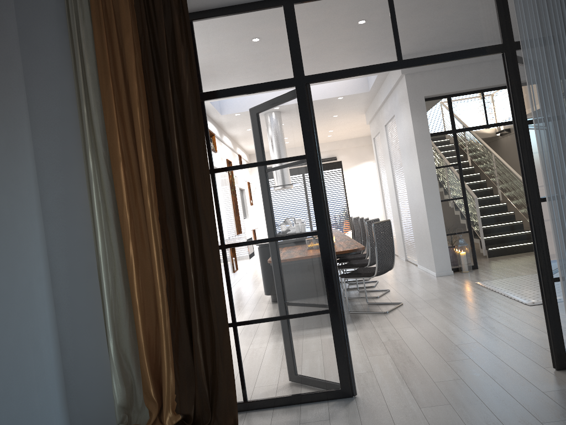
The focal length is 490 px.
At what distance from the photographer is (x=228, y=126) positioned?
130 inches

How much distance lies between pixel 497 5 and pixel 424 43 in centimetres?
53

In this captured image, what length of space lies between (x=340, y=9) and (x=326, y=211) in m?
1.36

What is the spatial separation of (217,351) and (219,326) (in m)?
0.15

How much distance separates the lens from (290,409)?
10.4 ft

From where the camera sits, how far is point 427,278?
733cm

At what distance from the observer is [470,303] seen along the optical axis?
5.32 meters

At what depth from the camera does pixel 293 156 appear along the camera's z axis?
10.8 ft

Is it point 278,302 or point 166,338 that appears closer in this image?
point 166,338

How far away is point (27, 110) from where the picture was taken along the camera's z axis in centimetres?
315

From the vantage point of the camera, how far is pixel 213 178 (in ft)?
10.8

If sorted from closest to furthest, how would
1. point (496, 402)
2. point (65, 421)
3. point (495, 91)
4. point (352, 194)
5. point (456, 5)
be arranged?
point (496, 402) → point (65, 421) → point (456, 5) → point (495, 91) → point (352, 194)

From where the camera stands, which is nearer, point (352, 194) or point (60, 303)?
point (60, 303)

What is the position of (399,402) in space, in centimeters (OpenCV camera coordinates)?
(72, 125, 303)

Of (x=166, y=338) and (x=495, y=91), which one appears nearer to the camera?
(x=166, y=338)

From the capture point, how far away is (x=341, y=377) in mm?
3222

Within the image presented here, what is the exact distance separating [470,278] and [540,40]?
4.45 meters

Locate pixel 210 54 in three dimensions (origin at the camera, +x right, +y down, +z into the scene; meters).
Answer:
(-0.49, -0.98, 3.33)

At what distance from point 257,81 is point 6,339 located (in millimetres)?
2134

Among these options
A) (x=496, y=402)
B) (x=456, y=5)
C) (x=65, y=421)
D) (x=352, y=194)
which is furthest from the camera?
(x=352, y=194)

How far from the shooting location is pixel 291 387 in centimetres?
325

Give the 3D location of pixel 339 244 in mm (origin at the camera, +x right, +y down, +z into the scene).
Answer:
(682, 549, 5956)

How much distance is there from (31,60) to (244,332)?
2251 mm
